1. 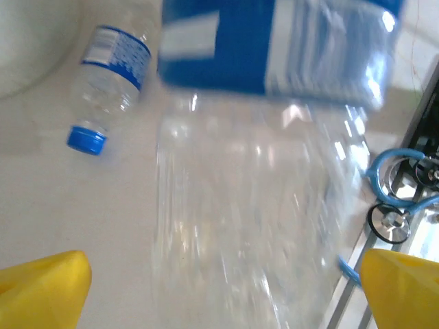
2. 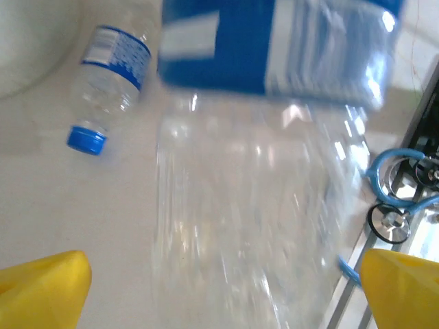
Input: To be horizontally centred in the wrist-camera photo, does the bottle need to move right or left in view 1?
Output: right
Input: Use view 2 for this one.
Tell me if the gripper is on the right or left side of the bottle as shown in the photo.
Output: right
